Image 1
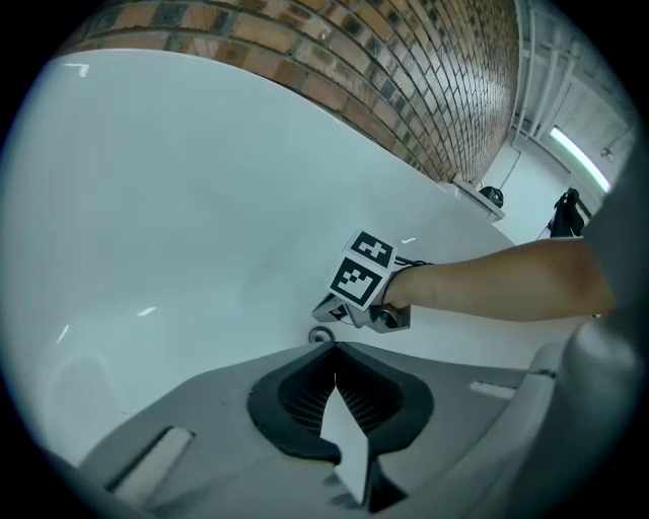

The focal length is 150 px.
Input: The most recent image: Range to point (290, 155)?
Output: 242 millimetres
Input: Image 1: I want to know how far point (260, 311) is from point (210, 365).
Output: 182 millimetres
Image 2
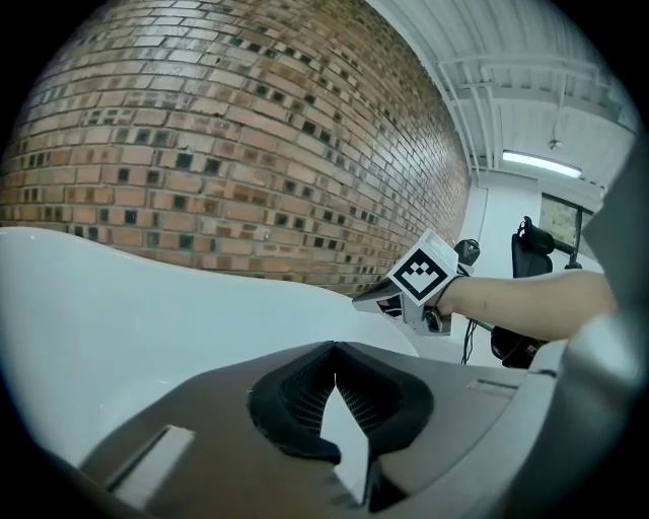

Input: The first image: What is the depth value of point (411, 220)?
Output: 374 millimetres
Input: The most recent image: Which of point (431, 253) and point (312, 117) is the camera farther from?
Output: point (312, 117)
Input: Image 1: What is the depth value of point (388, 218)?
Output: 382 millimetres
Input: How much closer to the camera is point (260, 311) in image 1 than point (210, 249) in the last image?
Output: 92 millimetres
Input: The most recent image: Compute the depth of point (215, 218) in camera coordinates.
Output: 402 millimetres
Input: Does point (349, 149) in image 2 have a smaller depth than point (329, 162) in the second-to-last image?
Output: no
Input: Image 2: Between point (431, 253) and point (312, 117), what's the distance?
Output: 611 millimetres
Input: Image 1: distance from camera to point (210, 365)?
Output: 261 millimetres
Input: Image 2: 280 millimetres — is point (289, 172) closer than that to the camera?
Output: no
